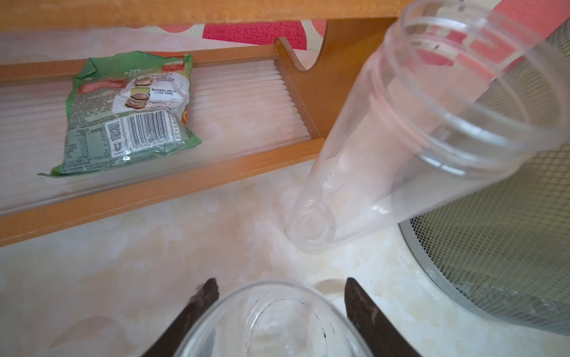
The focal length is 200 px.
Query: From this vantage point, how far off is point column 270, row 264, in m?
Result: Close to 0.186 m.
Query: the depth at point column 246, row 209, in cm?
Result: The depth is 20.5 cm.
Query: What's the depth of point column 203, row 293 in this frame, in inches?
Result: It's 3.2 in away.
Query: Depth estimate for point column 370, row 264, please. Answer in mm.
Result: Looks like 199 mm.
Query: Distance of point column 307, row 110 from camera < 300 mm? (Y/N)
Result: Y
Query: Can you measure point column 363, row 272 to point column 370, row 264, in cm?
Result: Approximately 1.0 cm.
